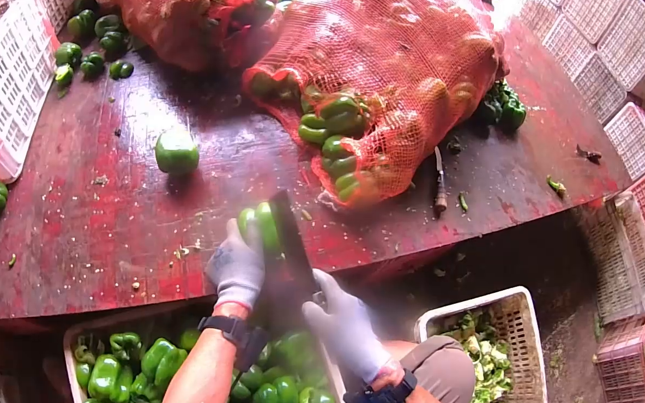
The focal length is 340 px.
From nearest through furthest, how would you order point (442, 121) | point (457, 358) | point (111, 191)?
1. point (457, 358)
2. point (111, 191)
3. point (442, 121)

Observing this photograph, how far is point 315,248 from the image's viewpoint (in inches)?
23.24

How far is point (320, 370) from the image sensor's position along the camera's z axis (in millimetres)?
588

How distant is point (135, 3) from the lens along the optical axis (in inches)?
24.31

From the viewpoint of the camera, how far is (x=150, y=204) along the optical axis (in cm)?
57.3

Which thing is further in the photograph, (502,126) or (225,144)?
(502,126)

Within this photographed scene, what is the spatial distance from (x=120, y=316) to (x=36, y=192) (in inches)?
13.03

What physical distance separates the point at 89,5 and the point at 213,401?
121.9 cm

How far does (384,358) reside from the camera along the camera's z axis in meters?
0.37

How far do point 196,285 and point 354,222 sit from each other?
30.6cm

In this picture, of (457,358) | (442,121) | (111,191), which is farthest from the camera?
(442,121)

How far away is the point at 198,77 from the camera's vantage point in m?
0.71

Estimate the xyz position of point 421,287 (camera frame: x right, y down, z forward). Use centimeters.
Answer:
(31.5, 26.2, 99.7)

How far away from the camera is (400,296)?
986mm

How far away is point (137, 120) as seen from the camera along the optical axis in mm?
651

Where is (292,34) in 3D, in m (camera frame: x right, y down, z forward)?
(-0.052, -0.348, 0.637)

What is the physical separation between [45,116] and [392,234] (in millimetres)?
862

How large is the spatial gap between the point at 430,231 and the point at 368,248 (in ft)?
0.47

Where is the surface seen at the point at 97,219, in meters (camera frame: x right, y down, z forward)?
(-0.422, 0.030, 0.531)

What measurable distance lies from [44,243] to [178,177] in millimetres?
313

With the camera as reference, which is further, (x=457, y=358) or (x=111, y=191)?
(x=111, y=191)

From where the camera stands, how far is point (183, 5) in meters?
0.55
